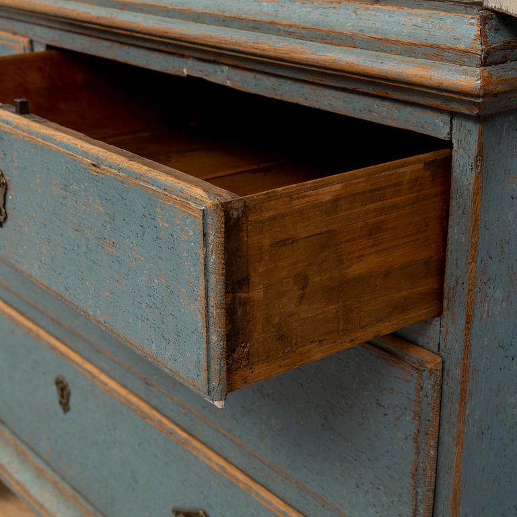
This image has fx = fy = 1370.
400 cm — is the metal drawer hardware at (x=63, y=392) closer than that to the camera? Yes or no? yes
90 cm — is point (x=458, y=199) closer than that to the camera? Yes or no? no
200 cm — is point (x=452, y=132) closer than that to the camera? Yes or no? yes
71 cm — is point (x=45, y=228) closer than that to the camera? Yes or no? no
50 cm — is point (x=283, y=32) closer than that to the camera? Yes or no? no
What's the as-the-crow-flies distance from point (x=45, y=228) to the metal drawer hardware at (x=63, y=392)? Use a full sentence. The estimated distance from the metal drawer hardware at (x=63, y=392) to point (x=45, y=228) is 59.2 cm.
